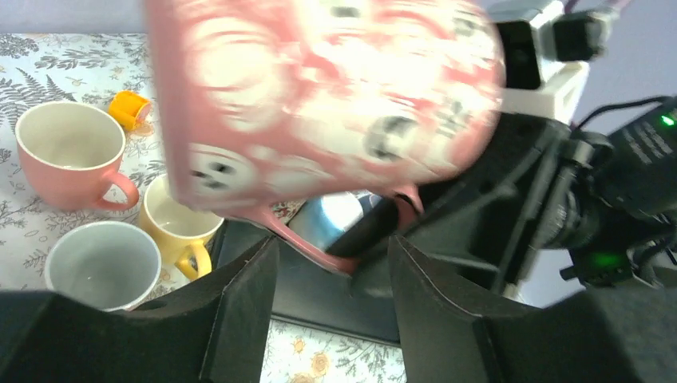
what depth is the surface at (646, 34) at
53.5 centimetres

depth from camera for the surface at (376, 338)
51.0 centimetres

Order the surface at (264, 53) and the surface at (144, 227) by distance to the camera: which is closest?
The surface at (264, 53)

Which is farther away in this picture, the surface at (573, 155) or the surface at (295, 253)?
The surface at (295, 253)

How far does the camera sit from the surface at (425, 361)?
9.1 centimetres

